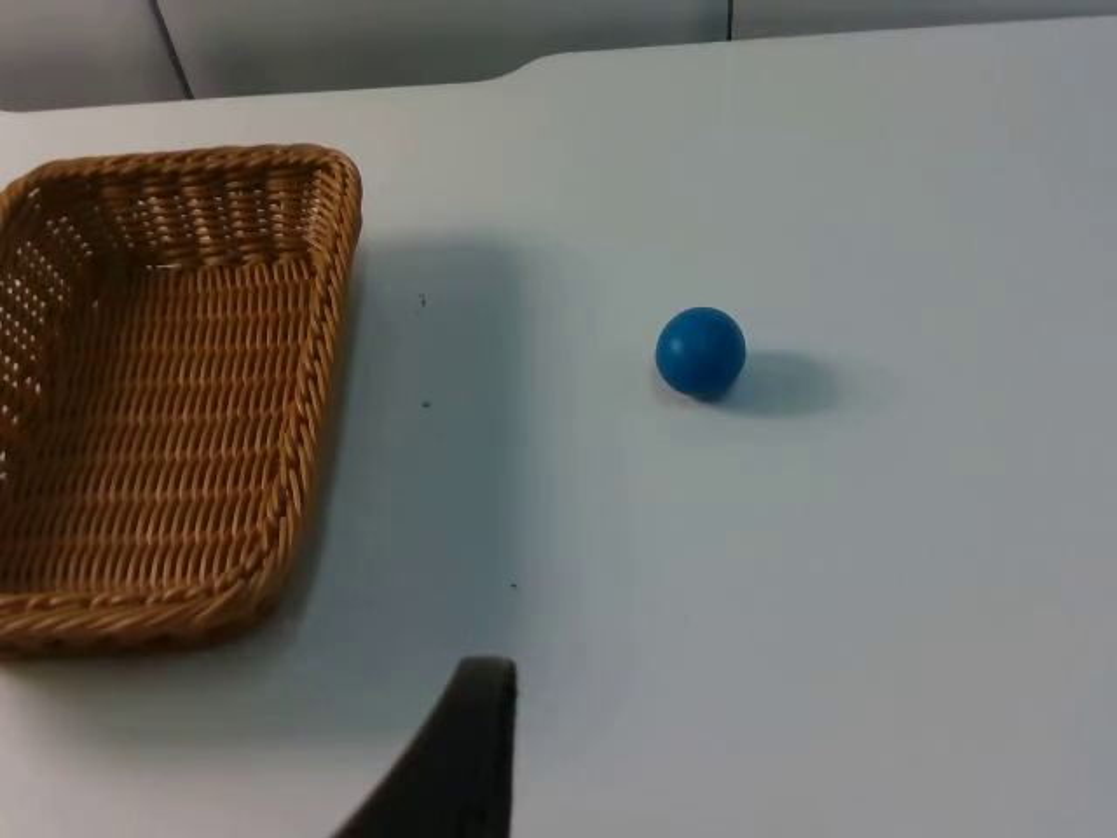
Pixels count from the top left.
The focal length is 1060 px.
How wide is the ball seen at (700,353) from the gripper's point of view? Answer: 42 millimetres.
